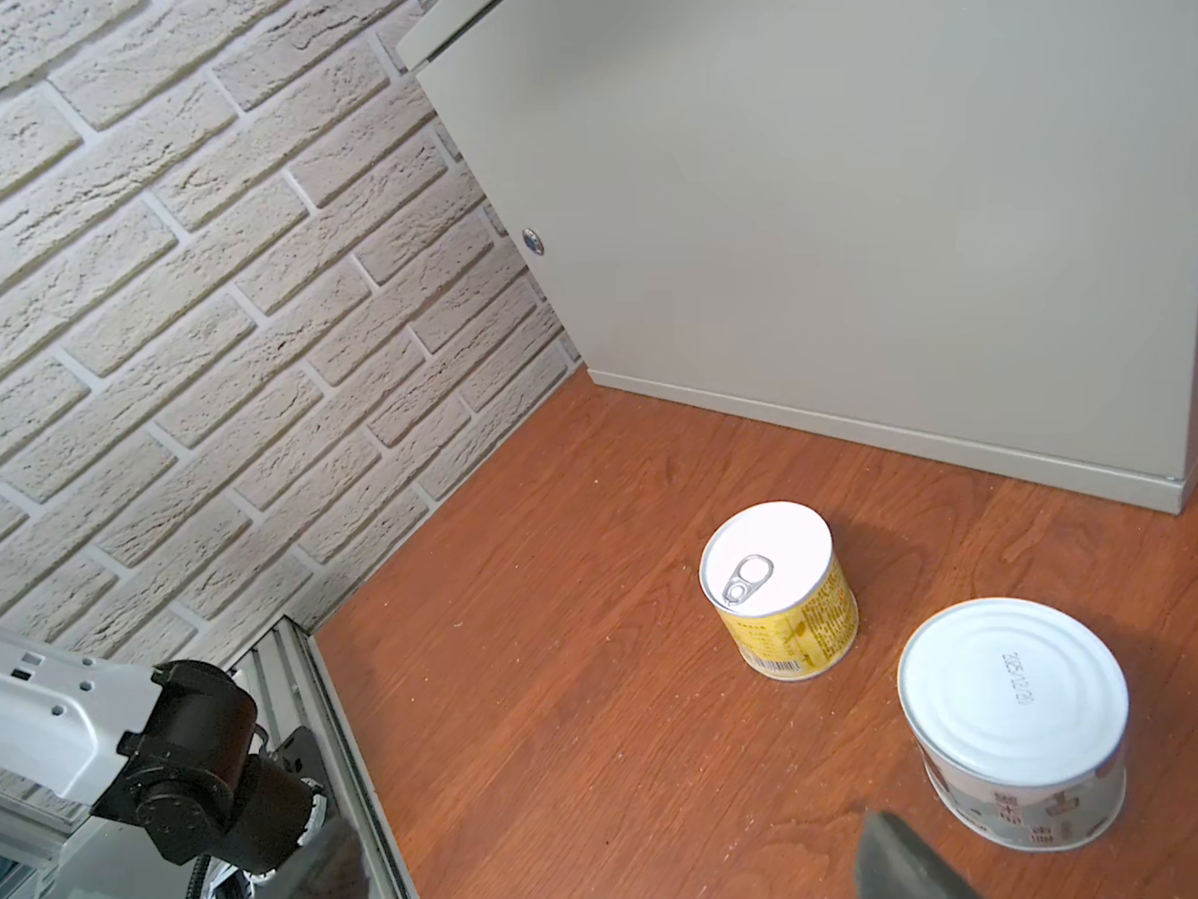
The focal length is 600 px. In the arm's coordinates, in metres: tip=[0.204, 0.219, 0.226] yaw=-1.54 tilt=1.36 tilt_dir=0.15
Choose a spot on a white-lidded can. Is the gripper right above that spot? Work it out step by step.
White-lidded can: at (1010, 680)
Spot straight below the gripper: below the picture
Error right in the picture ≈ 0.092 m
Error up in the picture ≈ 0.097 m
Picture right, in the arm's axes = (cos(yaw), sin(yaw)) = (cos(-1.54), sin(-1.54)) = (0.031, -1.000)
Picture up, in the arm's axes = (-sin(yaw), cos(yaw)) = (1.000, 0.031)
Move = error right * picture right + error up * picture up = 0.092 * (0.031, -1.000) + 0.097 * (1.000, 0.031) = (0.100, -0.089) m
Goal = tip + move = (0.204, 0.219) + (0.100, -0.089) = (0.304, 0.130) m
Length of the move = sqrt(0.100^2 + (-0.089)^2) = 0.134 m
Lined up (within 0.02 m)? 0.134 >= 0.02, so no
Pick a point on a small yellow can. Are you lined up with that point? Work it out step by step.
Small yellow can: at (771, 575)
Spot straight below the gripper: below the picture
Error right in the picture ≈ 0.015 m
Error up in the picture ≈ 0.186 m
Picture right, in the arm's axes = (cos(yaw), sin(yaw)) = (cos(-1.54), sin(-1.54)) = (0.031, -1.000)
Picture up, in the arm's axes = (-sin(yaw), cos(yaw)) = (1.000, 0.031)
Move = error right * picture right + error up * picture up = 0.015 * (0.031, -1.000) + 0.186 * (1.000, 0.031) = (0.186, -0.009) m
Goal = tip + move = (0.204, 0.219) + (0.186, -0.009) = (0.390, 0.210) m
Length of the move = sqrt(0.186^2 + (-0.009)^2) = 0.186 m
Lined up (within 0.02 m)? 0.186 >= 0.02, so no
